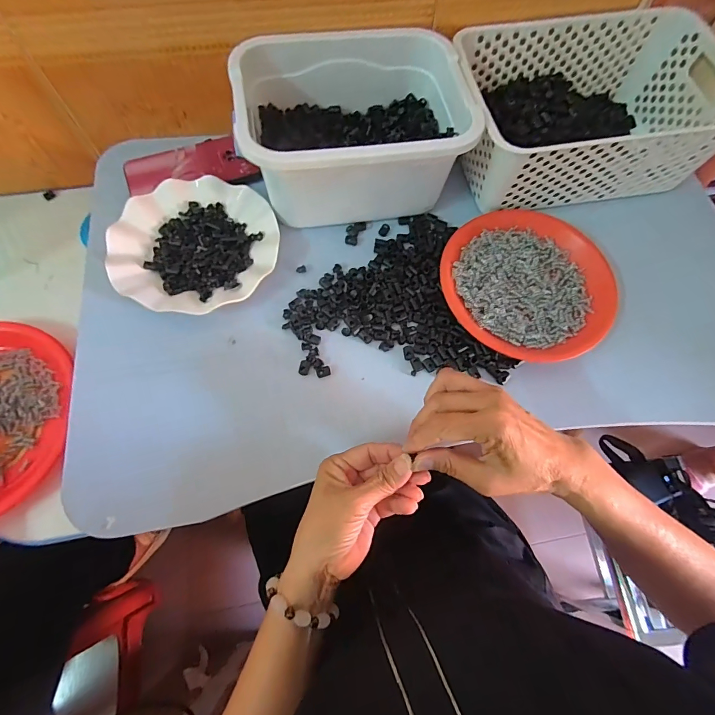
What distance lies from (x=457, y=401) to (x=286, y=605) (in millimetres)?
204

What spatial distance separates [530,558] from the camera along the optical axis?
47.6 cm

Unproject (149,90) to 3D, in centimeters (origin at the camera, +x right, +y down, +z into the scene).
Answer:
(-25.1, -32.2, 45.5)

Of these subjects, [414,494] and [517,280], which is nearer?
[414,494]

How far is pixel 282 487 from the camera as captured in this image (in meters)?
0.36

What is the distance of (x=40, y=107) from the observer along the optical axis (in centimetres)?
44.6

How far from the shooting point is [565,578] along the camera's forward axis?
33.83 inches

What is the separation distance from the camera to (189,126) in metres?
0.49

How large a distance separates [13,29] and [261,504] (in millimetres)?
610

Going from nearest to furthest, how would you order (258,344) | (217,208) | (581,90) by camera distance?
1. (258,344)
2. (217,208)
3. (581,90)

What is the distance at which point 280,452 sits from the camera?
37.0 centimetres

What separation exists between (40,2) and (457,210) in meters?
0.48

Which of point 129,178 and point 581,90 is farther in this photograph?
point 581,90

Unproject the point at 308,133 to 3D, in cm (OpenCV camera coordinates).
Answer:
(-6.1, -27.6, 46.5)

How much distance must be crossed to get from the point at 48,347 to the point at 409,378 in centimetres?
41.9

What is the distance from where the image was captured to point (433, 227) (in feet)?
1.57

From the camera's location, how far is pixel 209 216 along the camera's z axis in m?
0.45

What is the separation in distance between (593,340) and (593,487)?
6.76 inches

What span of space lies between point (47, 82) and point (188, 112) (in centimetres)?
14.5

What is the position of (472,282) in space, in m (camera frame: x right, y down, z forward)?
(0.134, -0.087, 0.439)

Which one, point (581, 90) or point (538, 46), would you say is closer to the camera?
point (538, 46)

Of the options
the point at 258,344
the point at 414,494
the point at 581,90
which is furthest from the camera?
the point at 581,90

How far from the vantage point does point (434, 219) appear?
1.581 feet
